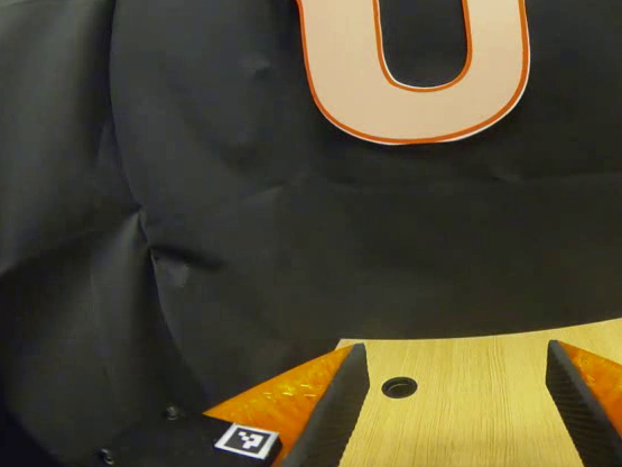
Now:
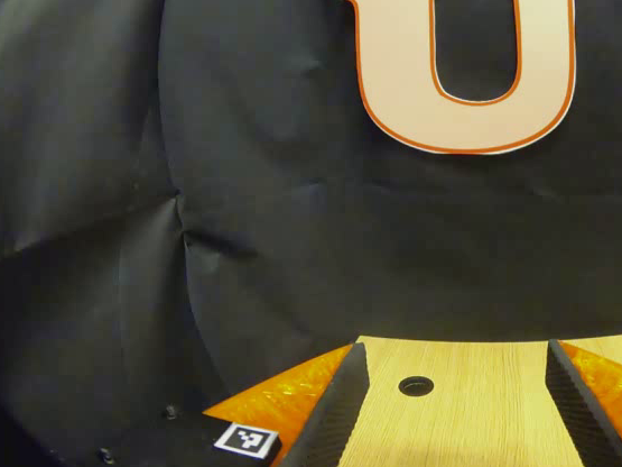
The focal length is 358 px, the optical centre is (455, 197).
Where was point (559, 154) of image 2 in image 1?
[522, 136]
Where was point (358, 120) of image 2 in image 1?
[312, 118]
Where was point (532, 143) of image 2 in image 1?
[491, 125]
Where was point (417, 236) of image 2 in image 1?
[383, 232]
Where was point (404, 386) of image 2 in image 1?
[387, 388]
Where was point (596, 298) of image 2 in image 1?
[577, 283]
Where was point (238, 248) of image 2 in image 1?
[204, 258]
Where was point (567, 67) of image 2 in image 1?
[521, 44]
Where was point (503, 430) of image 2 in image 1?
[492, 428]
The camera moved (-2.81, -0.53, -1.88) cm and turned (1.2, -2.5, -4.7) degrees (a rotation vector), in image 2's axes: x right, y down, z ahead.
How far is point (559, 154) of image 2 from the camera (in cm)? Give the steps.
Match in image 1: (522, 136)
Lens distortion: too large to triangulate
Depth by eye ≈ 44.3 cm
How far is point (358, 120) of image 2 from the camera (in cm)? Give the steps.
Match in image 1: (312, 118)
Lens distortion: too large to triangulate
Depth by eye ≈ 46.6 cm
